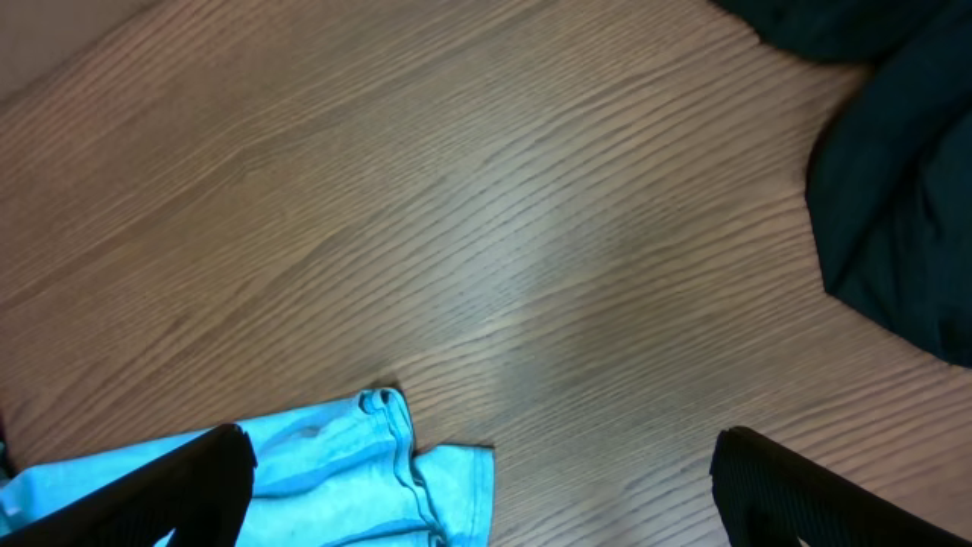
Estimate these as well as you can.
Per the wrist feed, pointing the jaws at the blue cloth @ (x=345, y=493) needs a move down.
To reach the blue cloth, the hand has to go left.
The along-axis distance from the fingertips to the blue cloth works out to 22.3 centimetres.
